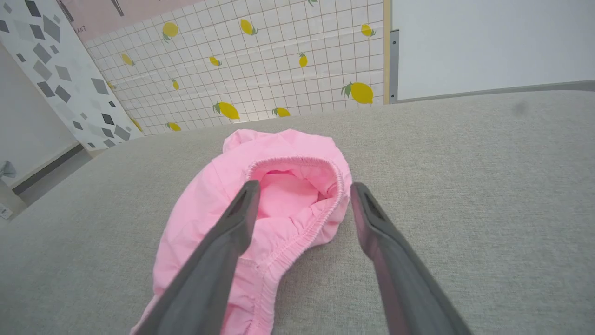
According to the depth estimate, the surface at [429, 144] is 28cm from the camera.
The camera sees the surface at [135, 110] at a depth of 113cm.
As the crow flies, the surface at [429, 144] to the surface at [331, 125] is 15cm.
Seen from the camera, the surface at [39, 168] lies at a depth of 149cm.
